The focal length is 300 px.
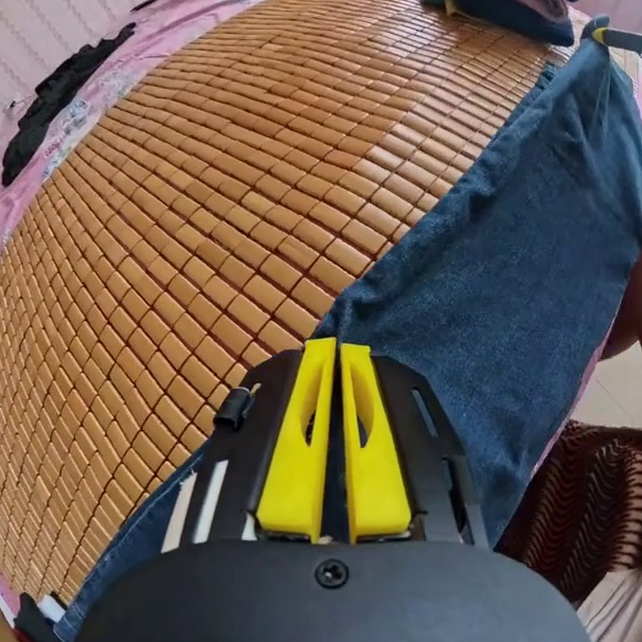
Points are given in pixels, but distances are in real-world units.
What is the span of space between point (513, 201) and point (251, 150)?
308 millimetres

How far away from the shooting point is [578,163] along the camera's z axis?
0.254 metres

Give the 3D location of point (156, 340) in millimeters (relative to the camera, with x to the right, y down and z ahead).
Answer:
(-175, 19, 290)

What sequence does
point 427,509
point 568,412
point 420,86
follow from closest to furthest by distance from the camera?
point 427,509
point 568,412
point 420,86

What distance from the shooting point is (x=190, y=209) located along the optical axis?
12.88 inches

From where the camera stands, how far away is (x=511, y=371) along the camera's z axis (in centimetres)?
21.5

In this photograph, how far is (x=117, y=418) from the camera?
0.907 feet

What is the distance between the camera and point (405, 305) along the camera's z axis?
0.812 feet

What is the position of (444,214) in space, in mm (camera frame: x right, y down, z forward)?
(117, -104, 261)

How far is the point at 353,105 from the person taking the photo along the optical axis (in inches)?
13.21

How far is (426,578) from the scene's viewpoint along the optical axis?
0.040 metres

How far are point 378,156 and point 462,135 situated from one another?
4.49 inches

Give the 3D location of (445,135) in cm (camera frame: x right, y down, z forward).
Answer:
(14.6, -22.8, 30.3)

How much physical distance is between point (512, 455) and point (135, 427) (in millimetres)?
362

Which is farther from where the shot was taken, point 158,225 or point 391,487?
point 158,225

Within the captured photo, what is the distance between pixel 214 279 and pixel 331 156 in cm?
19.0

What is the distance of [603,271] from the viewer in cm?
22.1

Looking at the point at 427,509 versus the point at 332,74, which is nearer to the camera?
the point at 427,509

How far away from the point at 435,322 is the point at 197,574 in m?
0.235

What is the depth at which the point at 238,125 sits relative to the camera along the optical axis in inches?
14.05

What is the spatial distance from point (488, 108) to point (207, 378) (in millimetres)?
477

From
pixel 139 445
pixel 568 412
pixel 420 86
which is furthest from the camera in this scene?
pixel 420 86

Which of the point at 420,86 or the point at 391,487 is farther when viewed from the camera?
the point at 420,86
